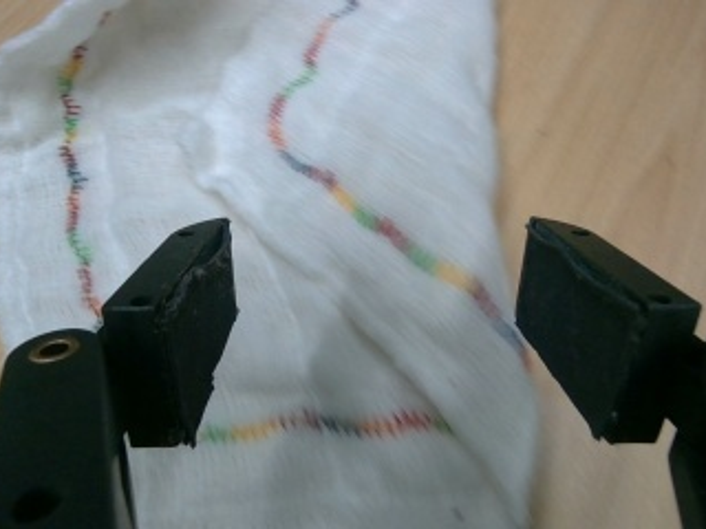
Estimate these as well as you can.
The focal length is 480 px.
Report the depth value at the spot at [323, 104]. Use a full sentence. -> The distance between the lens and the spot at [323, 104] is 17.0 centimetres.
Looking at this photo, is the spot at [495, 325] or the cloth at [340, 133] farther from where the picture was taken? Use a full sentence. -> When the spot at [495, 325] and the cloth at [340, 133] are compared by camera distance, the farther is the cloth at [340, 133].
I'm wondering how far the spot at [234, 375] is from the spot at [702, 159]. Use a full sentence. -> Measured point to point, the spot at [702, 159] and the spot at [234, 375] are 16.1 centimetres apart.
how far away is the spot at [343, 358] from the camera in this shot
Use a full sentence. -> Relative to the camera, the spot at [343, 358] sits at a depth of 13.5 centimetres.
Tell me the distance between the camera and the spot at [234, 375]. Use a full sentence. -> Seen from the camera, the spot at [234, 375] lies at a depth of 13.6 centimetres.
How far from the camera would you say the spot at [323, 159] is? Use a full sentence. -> From the lens, the spot at [323, 159] is about 16.0 centimetres away.
